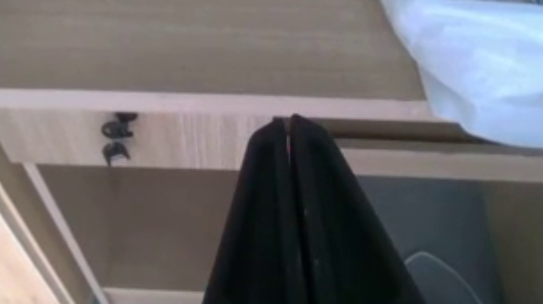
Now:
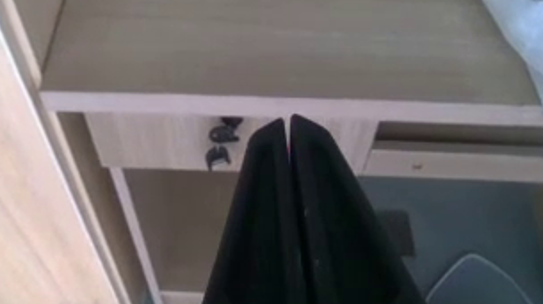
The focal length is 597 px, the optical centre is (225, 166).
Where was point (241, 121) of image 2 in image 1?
[135, 117]
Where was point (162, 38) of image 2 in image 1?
[56, 34]
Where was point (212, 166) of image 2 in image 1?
[111, 161]
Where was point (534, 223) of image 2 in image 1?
[485, 220]
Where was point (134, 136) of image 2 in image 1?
[35, 131]
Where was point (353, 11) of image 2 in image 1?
[251, 7]
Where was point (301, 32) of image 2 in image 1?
[196, 28]
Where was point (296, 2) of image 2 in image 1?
out of view
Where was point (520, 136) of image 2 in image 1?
[422, 131]
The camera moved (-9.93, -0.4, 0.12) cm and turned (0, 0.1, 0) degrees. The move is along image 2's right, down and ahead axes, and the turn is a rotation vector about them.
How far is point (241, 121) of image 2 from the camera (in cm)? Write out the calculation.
In image 1: (135, 117)
Lens distortion: small
Without the rotation = (135, 117) rotated by (0, -0.1, 0) degrees = (134, 117)
Parallax in x = 134 - 241 = -107 px
Pixels from centre = 134 - 225 = -91 px
Depth = (focal length · move right - pixels from centre · move ahead) / parallax = (597 · (-9.93) - (-91) · 0.12) / (-107) = (-5928.21 - (-10.92)) / (-107) = -5917.29 / (-107) = 55.3 cm
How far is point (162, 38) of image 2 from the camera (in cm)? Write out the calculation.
In image 1: (56, 34)
Lens distortion: small
Without the rotation = (56, 34) rotated by (0, -0.1, 0) degrees = (55, 34)
Parallax in x = 55 - 162 = -107 px
Pixels from centre = 55 - 225 = -170 px
Depth = (focal length · move right - pixels from centre · move ahead) / parallax = (597 · (-9.93) - (-170) · 0.12) / (-107) = (-5928.21 - (-20.4)) / (-107) = -5907.81 / (-107) = 55.2 cm
